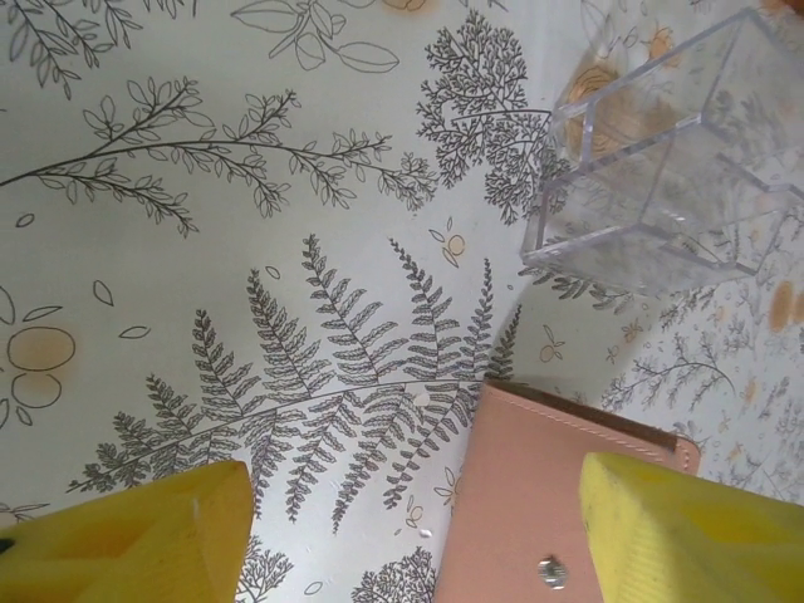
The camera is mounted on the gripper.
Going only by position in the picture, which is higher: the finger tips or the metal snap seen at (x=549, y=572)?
the finger tips
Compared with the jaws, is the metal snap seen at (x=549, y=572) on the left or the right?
right
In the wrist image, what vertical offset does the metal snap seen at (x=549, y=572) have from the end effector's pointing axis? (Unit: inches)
down 3.0
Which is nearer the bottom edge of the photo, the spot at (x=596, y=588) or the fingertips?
the spot at (x=596, y=588)
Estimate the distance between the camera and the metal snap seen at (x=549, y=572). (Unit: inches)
6.2
